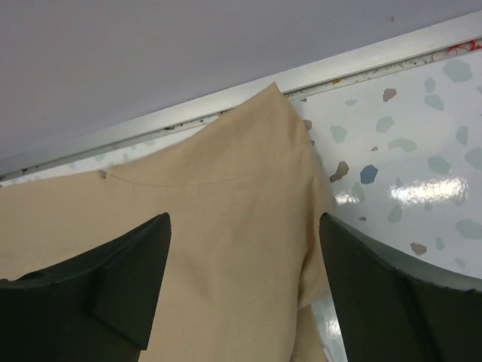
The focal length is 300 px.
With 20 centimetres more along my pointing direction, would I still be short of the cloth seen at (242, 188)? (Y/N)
N.
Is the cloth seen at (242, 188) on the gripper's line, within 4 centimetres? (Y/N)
N.
